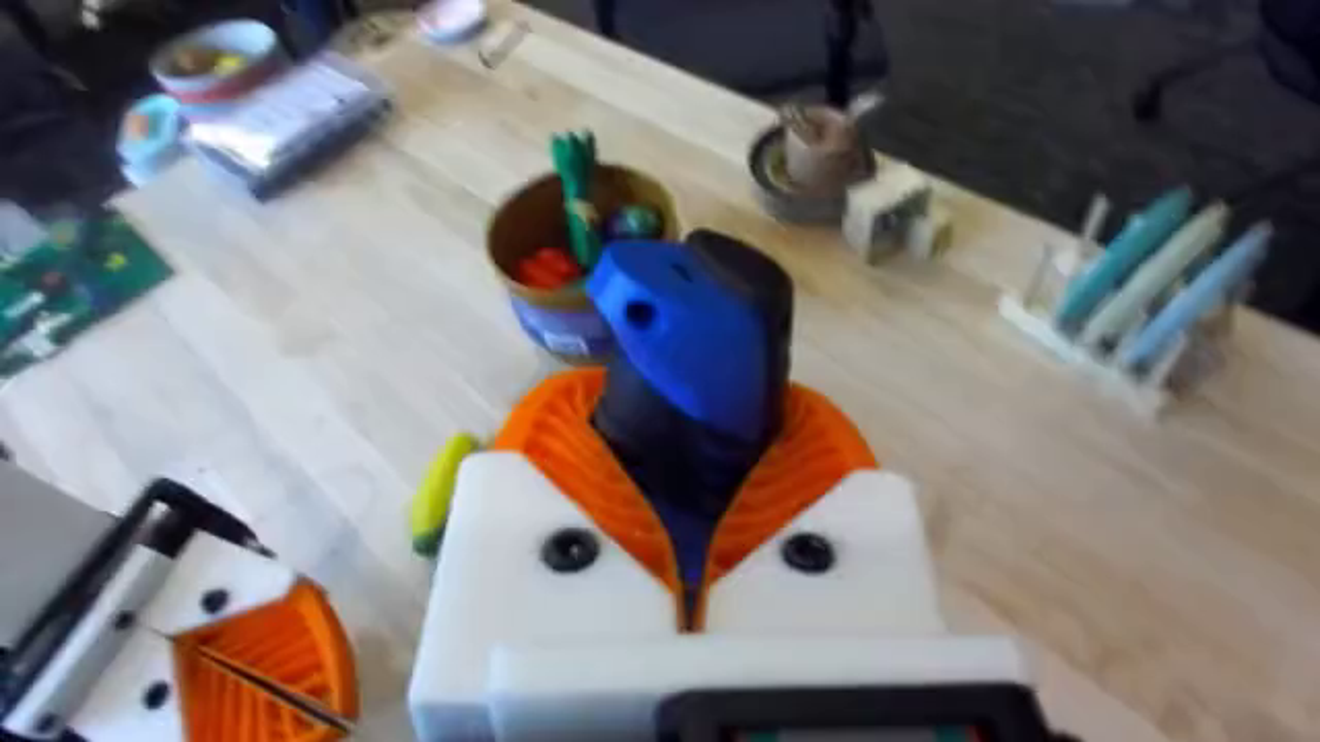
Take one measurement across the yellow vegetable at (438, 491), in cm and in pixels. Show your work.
True size ≈ 8.5 cm
Endpoints: (415, 549), (463, 433)
Size in the image = √((463 - 415)² + (549 - 433)²) = 126 px
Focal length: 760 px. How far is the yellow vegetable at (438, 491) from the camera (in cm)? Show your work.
Depth = focal length × true size / size in the image = 760 × 8.5 / 126 = 51.3 cm
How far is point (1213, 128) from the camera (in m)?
2.079
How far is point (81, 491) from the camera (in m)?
0.563
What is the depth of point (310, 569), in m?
0.505
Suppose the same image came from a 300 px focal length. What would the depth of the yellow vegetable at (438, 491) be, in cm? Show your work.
Depth = focal length × true size / size in the image = 300 × 8.5 / 126 = 20.2 cm
